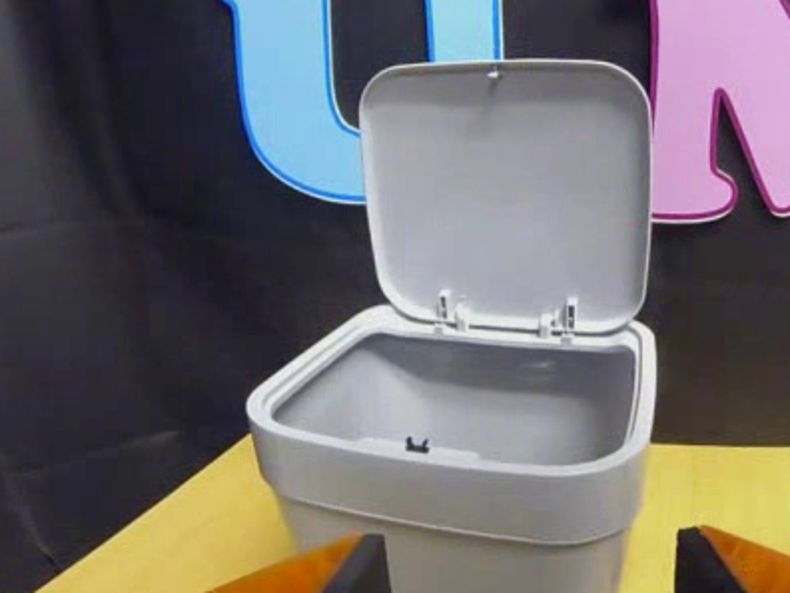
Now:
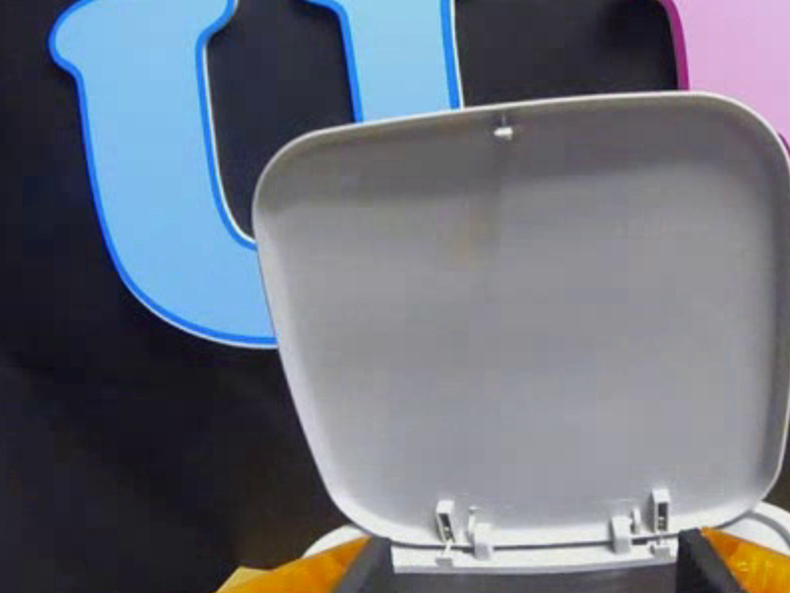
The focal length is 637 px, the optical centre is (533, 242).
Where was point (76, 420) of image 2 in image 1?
[191, 261]
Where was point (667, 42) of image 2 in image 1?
[648, 18]
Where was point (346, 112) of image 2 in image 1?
[424, 51]
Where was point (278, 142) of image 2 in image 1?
[374, 70]
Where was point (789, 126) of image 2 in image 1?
[732, 85]
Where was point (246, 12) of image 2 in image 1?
out of view
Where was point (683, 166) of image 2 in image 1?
[595, 102]
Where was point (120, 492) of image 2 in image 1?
[214, 320]
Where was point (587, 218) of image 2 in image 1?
[536, 128]
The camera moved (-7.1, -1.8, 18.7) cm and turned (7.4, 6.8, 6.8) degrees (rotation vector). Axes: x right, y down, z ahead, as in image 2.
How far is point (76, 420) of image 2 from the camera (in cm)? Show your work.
Same point in image 1: (191, 261)
Lens distortion: too large to triangulate
Depth by eye ≈ 46.7 cm
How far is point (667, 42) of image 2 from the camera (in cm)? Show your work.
Same point in image 1: (648, 18)
Lens distortion: too large to triangulate
Depth by eye ≈ 38.6 cm
